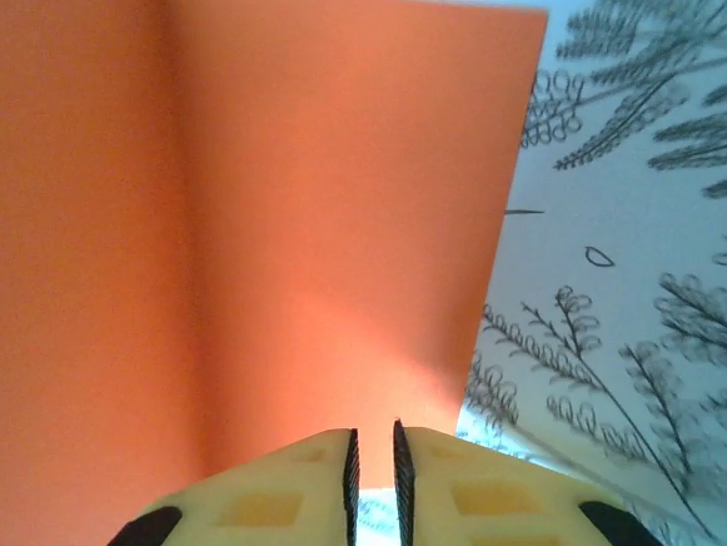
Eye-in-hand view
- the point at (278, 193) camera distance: 99 millimetres
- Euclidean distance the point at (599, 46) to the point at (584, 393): 53 millimetres
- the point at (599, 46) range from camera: 61 millimetres
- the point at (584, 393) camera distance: 80 millimetres
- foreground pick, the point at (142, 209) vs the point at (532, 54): the point at (532, 54)
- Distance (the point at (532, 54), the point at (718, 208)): 31 millimetres
